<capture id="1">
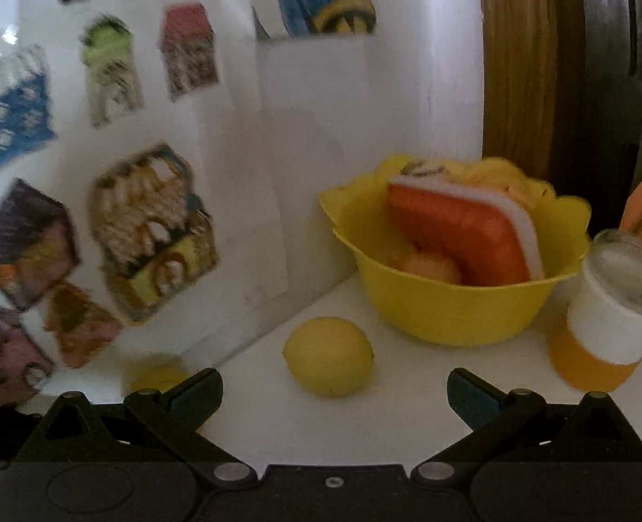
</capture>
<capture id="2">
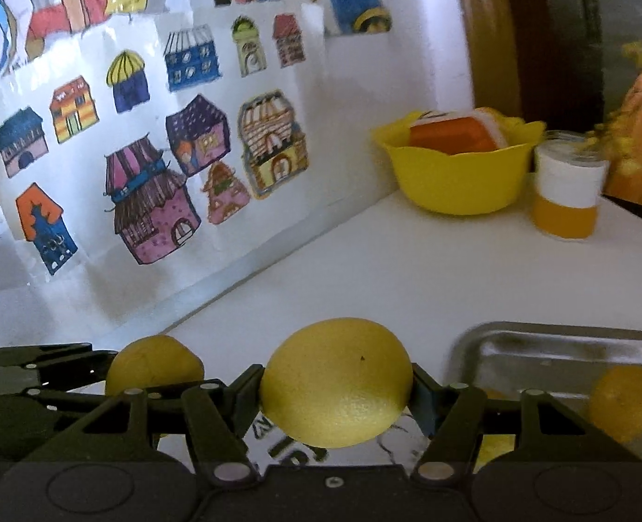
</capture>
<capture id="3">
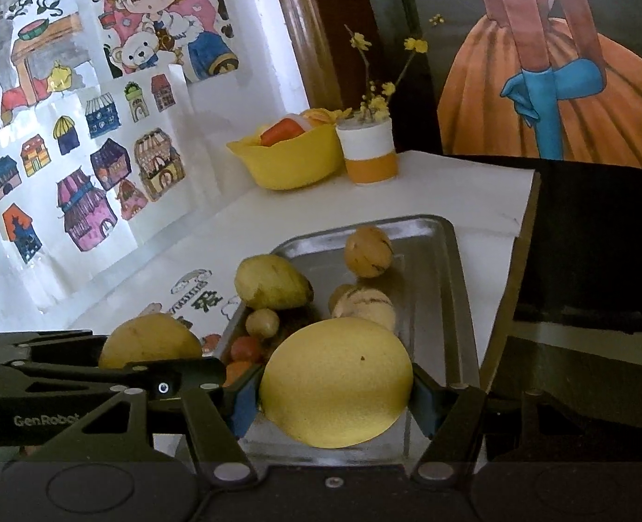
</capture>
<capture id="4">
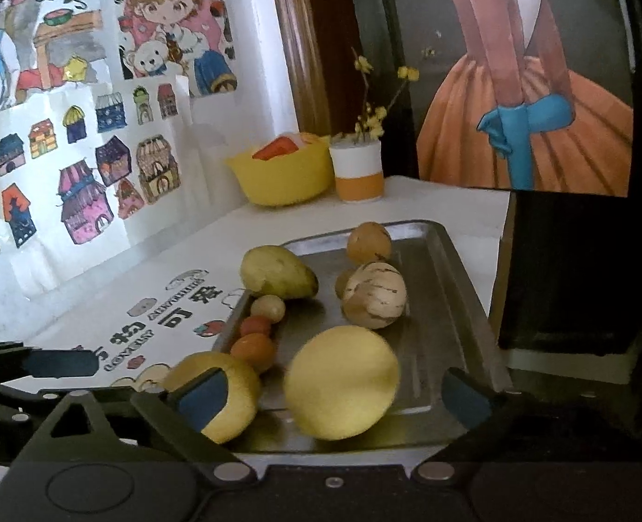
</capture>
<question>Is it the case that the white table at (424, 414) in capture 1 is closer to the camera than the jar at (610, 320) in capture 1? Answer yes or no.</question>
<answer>no</answer>
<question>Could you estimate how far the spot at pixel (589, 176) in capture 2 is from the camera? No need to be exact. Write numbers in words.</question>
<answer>twenty-six centimetres</answer>
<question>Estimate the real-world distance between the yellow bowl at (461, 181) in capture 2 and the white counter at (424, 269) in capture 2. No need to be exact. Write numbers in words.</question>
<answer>ten centimetres</answer>
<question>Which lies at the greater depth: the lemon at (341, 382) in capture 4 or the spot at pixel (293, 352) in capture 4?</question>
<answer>the spot at pixel (293, 352) in capture 4</answer>
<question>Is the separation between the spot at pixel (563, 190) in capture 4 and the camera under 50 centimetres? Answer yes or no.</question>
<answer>no</answer>
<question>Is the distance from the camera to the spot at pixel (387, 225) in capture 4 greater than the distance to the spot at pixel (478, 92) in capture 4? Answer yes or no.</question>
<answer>no</answer>
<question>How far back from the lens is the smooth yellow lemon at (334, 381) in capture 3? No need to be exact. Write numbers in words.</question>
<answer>eleven centimetres</answer>
